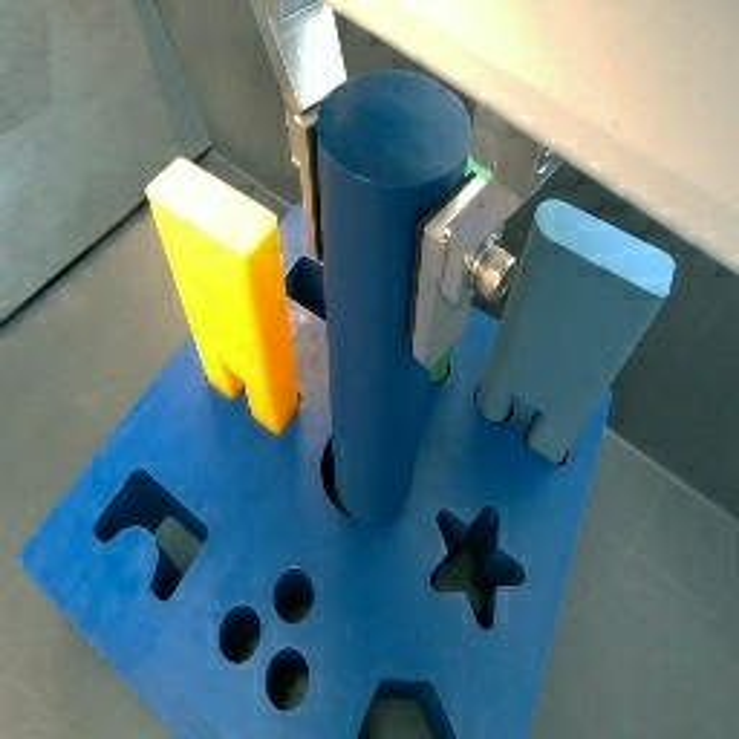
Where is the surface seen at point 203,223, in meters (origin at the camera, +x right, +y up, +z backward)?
(-0.059, 0.041, -0.169)

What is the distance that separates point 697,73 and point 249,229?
139mm

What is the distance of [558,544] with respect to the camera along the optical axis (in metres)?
0.223

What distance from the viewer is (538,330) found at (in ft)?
0.651

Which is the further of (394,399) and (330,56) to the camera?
(394,399)

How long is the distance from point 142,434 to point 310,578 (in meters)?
0.109

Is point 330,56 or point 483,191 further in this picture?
point 330,56

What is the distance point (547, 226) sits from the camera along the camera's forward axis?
0.575ft

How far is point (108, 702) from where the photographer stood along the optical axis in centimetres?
23.0

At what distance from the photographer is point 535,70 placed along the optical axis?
0.239 feet

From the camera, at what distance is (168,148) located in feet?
1.337

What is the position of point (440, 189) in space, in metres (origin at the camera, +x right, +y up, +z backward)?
(0.019, 0.032, -0.107)

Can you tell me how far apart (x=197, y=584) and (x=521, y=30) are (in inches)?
8.14

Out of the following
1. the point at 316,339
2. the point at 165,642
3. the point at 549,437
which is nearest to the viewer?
the point at 165,642

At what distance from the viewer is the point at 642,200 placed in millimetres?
70

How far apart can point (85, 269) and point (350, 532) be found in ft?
0.928

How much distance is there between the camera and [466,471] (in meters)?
0.239

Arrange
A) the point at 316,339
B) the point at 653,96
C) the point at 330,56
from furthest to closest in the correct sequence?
the point at 316,339 > the point at 330,56 > the point at 653,96

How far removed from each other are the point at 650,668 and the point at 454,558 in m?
0.115

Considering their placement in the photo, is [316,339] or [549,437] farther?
[316,339]

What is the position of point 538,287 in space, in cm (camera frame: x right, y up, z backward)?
(7.4, 2.6, -18.7)

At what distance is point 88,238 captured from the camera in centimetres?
36.6
